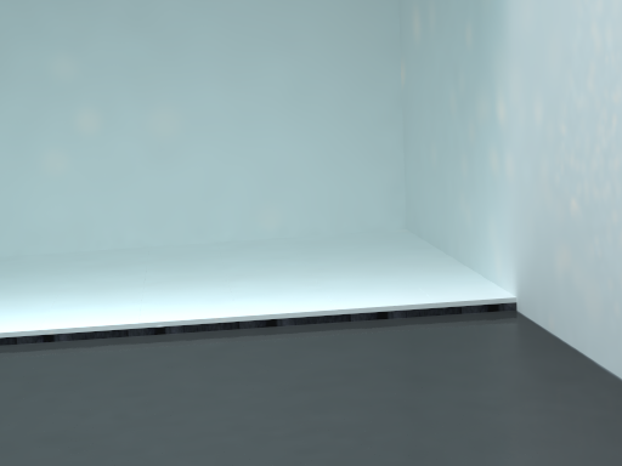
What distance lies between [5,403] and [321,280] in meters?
2.13

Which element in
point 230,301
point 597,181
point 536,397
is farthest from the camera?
point 230,301

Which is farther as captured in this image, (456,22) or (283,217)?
(283,217)

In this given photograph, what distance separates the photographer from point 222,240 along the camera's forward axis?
705 centimetres

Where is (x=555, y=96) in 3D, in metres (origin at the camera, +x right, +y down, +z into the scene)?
(0.93, -0.52, 4.29)

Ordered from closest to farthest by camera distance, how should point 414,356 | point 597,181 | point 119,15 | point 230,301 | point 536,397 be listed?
point 536,397
point 597,181
point 414,356
point 230,301
point 119,15

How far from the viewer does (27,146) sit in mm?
6804

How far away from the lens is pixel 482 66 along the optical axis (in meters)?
5.24

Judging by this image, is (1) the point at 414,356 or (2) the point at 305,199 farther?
(2) the point at 305,199

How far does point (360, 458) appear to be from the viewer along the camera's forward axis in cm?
312

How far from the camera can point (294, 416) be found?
11.5ft

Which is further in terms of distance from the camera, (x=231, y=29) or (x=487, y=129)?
(x=231, y=29)

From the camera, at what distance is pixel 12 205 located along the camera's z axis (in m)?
6.84

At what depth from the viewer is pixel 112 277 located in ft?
19.4

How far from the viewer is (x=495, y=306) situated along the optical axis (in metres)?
4.93

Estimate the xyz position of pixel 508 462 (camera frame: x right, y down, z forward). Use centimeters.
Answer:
(54, 64, 305)

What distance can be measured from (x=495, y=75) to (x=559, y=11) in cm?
86

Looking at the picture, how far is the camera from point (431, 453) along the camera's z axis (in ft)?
10.3

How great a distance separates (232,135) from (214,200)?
0.44 meters

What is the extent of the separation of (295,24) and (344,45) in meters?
0.34

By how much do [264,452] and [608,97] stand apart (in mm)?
1700

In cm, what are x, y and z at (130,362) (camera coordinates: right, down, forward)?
(-73, 52, 429)

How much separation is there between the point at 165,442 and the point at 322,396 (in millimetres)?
658
